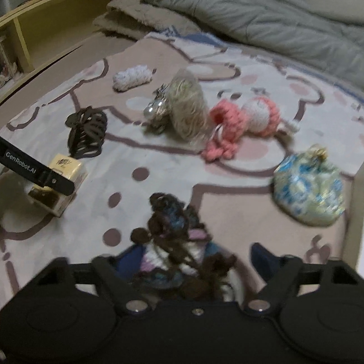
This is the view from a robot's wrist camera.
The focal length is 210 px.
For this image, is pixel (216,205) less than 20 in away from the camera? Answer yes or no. yes
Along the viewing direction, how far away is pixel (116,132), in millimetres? Around 300 mm.
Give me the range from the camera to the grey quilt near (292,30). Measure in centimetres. About 45.4 cm.
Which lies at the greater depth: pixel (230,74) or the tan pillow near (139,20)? Looks like the tan pillow near (139,20).
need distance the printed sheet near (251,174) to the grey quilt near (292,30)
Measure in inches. Just about 22.9 in.
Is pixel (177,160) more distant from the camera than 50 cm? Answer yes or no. no
